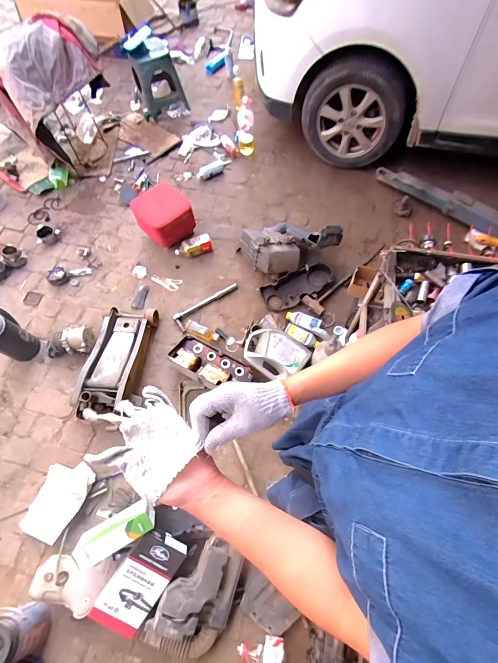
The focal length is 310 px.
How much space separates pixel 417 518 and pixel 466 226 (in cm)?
207.9

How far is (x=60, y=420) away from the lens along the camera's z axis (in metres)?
1.49

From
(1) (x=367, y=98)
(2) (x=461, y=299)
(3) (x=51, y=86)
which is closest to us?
(2) (x=461, y=299)

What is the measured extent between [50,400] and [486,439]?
1.76 metres

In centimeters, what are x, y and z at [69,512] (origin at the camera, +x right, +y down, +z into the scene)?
(-72.8, 75.2, 128.1)

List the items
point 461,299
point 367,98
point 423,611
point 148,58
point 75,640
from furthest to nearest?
1. point 148,58
2. point 367,98
3. point 75,640
4. point 461,299
5. point 423,611

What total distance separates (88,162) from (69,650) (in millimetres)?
2540

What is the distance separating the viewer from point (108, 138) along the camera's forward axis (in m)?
2.35

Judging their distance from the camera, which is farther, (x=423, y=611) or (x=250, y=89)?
(x=250, y=89)

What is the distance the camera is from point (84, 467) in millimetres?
1381

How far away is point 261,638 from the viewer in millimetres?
1064

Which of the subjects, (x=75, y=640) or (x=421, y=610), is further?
(x=75, y=640)

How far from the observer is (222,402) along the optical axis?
1.261 ft

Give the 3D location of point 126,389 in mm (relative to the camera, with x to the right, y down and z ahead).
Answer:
(-546, 275, 1437)

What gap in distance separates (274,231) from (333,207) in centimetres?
50.0

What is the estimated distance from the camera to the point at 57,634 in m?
1.12

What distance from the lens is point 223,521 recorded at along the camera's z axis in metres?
0.36

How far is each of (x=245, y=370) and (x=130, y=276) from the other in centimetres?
84.1

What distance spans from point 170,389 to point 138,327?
349 mm

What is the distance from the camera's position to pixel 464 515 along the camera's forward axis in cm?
18.0

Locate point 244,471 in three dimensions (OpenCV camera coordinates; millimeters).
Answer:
(-15, 622, 1313)

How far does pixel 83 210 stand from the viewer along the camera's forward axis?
2.07 meters

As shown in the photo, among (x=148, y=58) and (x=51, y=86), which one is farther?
(x=148, y=58)
